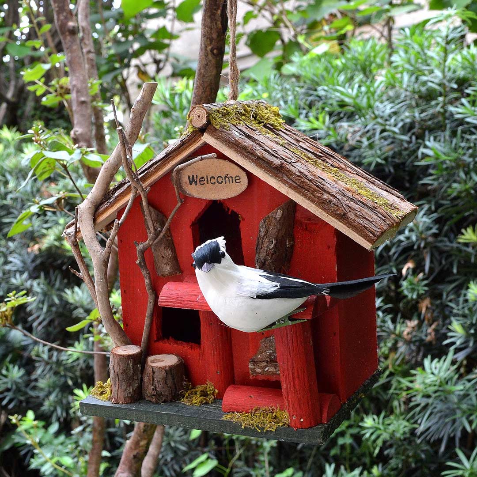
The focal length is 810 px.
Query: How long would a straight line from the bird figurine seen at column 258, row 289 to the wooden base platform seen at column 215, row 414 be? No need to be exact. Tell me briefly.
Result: approx 11 cm
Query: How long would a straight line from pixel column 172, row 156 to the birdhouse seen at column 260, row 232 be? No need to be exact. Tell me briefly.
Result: approx 8 cm
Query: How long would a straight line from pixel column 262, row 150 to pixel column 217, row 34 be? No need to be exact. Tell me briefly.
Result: approx 17 cm
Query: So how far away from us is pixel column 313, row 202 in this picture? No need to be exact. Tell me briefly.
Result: About 52 cm.
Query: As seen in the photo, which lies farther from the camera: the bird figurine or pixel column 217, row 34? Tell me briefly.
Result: Pixel column 217, row 34 lies farther out.
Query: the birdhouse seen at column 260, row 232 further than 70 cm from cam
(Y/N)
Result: N
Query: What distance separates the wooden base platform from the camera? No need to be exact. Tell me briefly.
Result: Estimated at 56 cm.
